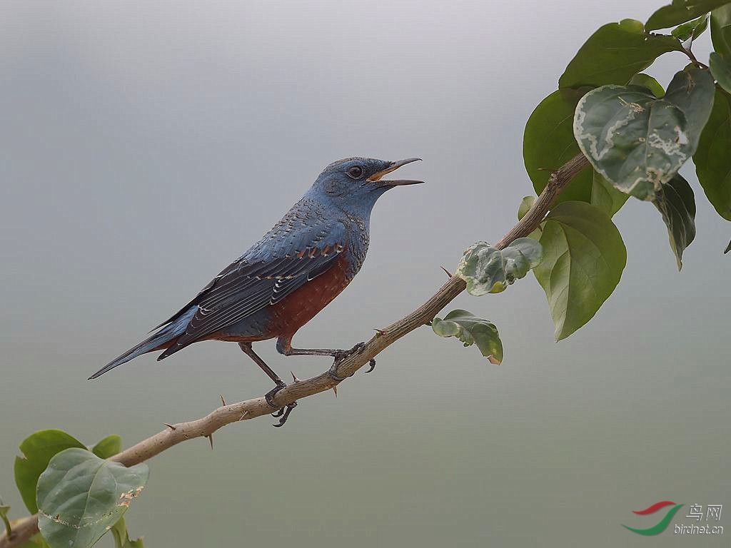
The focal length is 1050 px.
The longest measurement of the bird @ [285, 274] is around nineteen centimetres.
